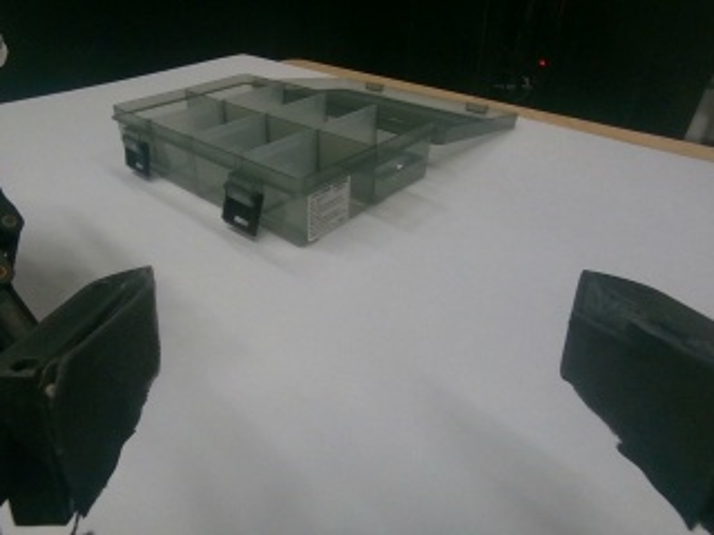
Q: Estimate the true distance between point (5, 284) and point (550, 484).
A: Around 20.0cm.
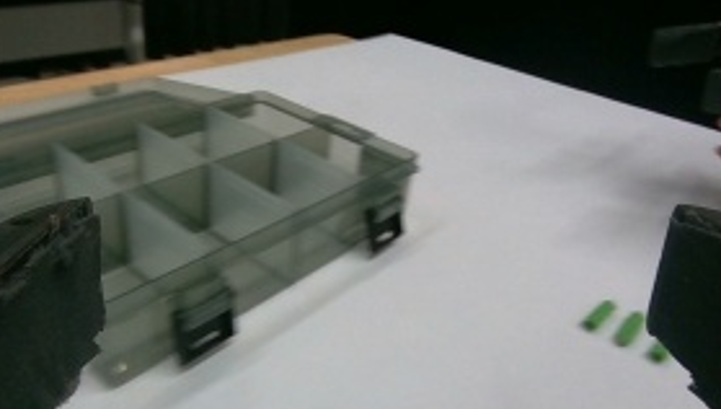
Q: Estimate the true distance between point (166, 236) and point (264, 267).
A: Around 4.4cm.
